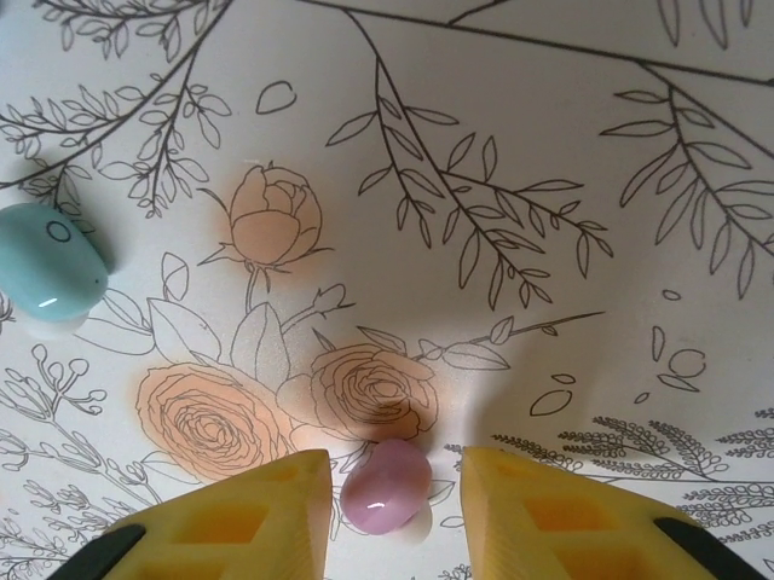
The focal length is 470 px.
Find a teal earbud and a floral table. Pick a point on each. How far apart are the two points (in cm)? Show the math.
Teal earbud: at (48, 264), depth ≈ 8.0 cm
Floral table: at (508, 169), depth ≈ 6.8 cm
Offset across the image ≈ 7.7 cm
Depth offset = 8.0 - 6.8 = 1.2 cm
Total distance = sqrt(offset across the image^2 + depth offset^2) = sqrt(7.7^2 + 1.2^2) = 7.8 cm
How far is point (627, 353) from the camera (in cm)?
7.9
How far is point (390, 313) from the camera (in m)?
0.084
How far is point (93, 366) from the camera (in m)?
0.106
